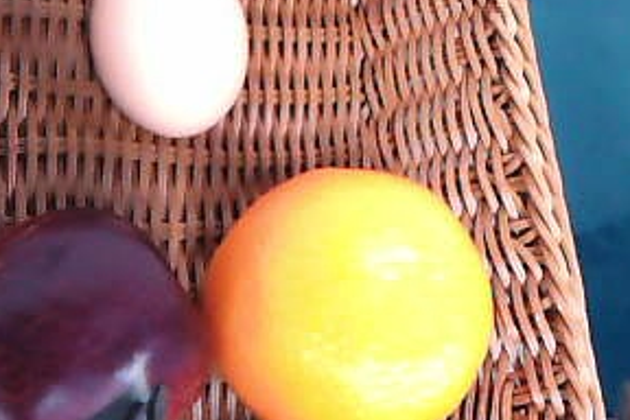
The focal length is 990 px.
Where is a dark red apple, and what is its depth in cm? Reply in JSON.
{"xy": [64, 316], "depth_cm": 21.3}
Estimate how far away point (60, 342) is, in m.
0.211
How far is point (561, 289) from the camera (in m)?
0.283
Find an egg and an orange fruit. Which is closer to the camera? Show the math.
Egg: pixel (167, 31), depth ≈ 27.0 cm
Orange fruit: pixel (346, 289), depth ≈ 24.4 cm
Comparison: 24.4 < 27.0
Closer to the camera: orange fruit
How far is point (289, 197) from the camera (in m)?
0.258
